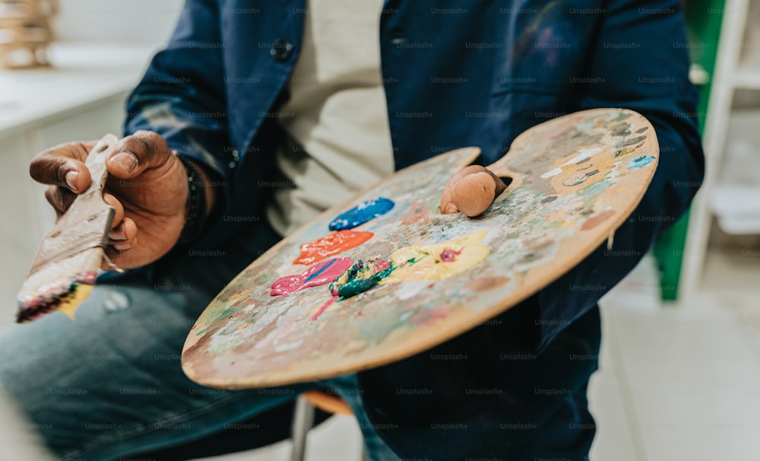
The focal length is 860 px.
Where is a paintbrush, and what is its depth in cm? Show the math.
Pixel: (71, 247)
Edge pixels: (39, 317), (118, 139)
Size in the image = √((118 − 39)² + (317 − 139)²) = 195 px
Actual size ≈ 13.9 cm
Distance = focal length × actual size ÷ size in the image = 860 × 13.9 ÷ 195 = 61.3 cm
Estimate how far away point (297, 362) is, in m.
0.562
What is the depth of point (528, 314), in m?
0.820
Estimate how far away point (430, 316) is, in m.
0.560
